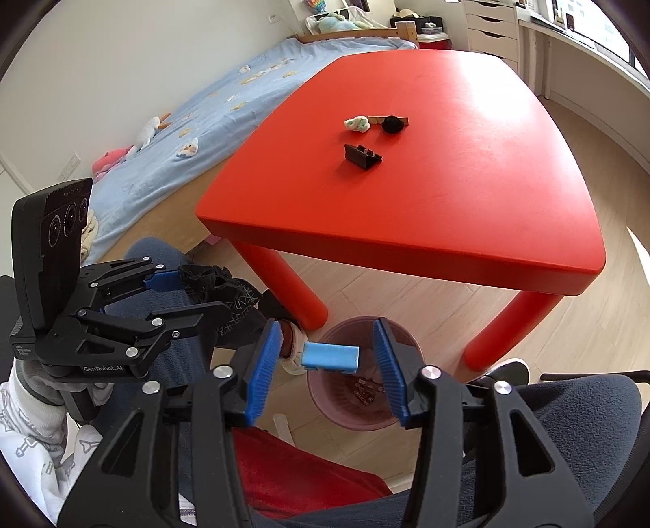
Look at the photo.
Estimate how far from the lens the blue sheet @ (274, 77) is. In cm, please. 91.6 cm
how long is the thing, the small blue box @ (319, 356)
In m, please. 0.028 m
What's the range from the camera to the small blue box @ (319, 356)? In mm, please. 120 mm
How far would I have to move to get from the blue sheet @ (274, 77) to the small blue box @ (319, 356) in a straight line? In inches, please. 48.4 in
